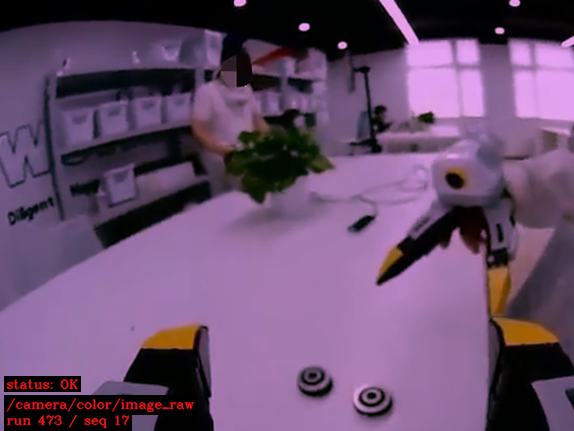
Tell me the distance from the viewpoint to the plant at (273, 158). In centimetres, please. 83.7 cm
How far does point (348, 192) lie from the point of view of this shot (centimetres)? 108.2 cm
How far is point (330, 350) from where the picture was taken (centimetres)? 35.8 cm
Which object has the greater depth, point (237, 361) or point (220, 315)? Point (220, 315)
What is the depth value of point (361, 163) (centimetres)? 164.5 cm
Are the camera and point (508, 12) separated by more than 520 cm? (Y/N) N
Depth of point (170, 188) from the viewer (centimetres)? 238.2 cm
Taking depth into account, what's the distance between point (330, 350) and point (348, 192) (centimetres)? 80.2 cm
